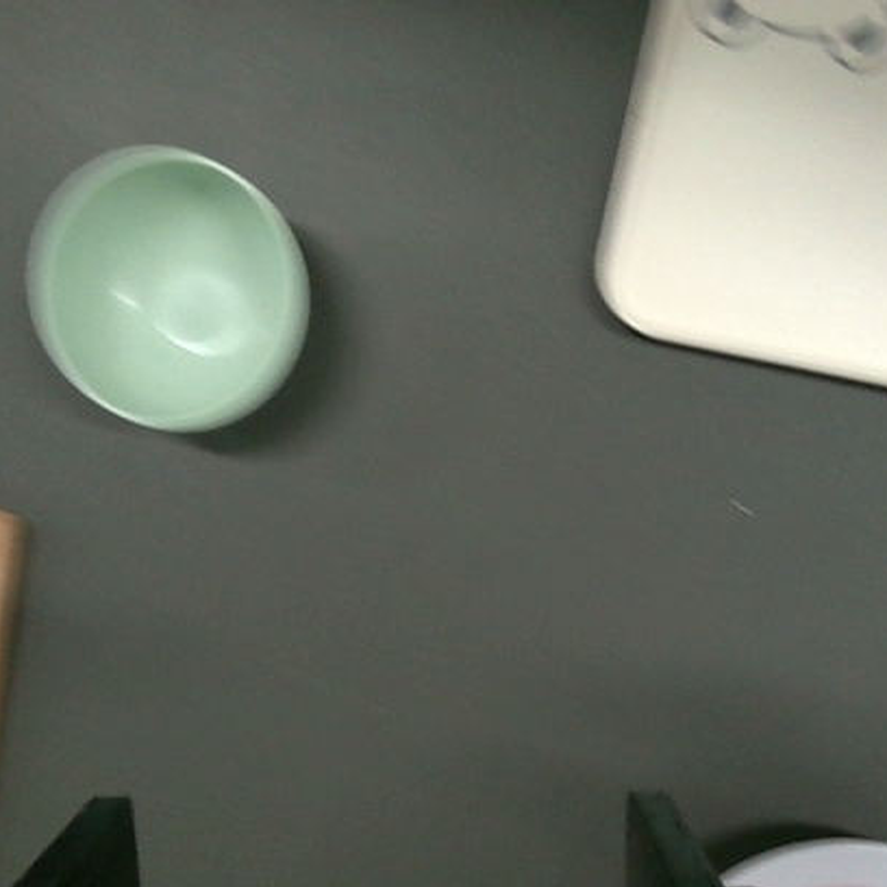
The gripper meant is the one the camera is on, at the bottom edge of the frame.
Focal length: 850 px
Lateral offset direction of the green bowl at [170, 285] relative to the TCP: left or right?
left
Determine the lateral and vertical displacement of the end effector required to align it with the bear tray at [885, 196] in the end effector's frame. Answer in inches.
9.7 inches right and 8.4 inches up
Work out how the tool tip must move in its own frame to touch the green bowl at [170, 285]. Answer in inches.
5.4 inches left, 6.7 inches up and 12.3 inches forward
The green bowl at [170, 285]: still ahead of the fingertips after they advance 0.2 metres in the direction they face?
yes
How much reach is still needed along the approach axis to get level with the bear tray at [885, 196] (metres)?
approximately 0.298 metres
